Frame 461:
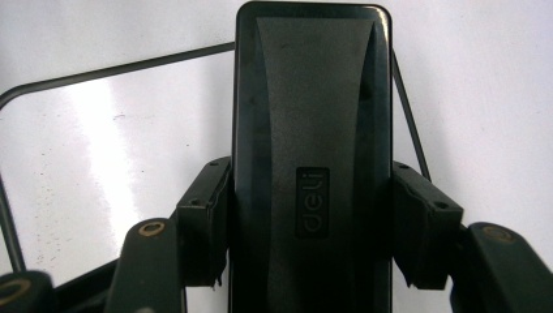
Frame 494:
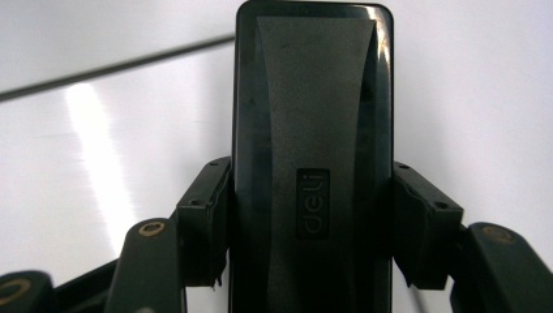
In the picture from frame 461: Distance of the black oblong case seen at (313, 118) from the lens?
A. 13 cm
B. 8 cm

B

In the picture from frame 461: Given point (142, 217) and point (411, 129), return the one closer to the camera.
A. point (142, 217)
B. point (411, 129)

A

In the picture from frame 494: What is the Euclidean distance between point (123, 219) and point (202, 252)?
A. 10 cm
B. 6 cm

B

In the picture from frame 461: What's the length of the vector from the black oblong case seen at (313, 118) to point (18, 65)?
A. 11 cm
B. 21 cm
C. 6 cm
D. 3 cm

A

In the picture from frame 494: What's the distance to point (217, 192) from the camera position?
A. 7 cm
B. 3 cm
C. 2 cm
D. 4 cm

A

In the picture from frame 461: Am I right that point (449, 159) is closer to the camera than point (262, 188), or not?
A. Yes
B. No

B

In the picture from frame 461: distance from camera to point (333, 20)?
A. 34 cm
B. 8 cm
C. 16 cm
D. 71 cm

B

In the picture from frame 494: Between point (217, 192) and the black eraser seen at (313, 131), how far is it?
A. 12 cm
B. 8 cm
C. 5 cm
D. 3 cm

D

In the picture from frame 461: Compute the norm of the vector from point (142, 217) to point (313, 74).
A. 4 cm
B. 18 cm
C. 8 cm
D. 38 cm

C

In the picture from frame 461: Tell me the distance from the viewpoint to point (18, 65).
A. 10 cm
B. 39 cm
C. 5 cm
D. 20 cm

A

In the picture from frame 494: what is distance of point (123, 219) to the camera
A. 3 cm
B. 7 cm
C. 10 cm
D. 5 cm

C

